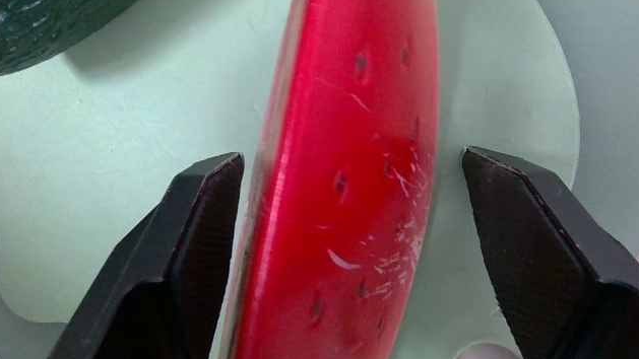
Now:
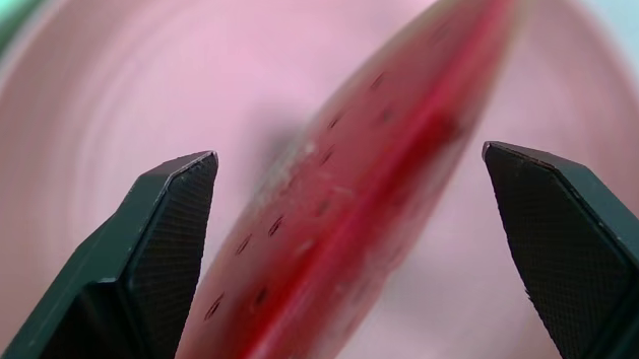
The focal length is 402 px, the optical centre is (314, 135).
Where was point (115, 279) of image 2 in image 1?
on the gripper
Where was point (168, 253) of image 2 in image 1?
on the gripper
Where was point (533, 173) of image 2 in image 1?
on the gripper
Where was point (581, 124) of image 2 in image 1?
out of view
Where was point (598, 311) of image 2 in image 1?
on the gripper
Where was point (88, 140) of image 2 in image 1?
out of view
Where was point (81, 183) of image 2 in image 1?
out of view
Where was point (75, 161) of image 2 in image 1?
out of view
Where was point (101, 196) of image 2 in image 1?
out of view
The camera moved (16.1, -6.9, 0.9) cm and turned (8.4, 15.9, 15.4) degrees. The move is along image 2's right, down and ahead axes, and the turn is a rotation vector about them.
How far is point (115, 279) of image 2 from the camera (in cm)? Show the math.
Same point in image 1: it moves with the camera, so can't triangulate
Depth by eye ~ 5.7 cm
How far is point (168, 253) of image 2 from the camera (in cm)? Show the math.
Same point in image 1: it moves with the camera, so can't triangulate
Depth by eye ~ 7.0 cm
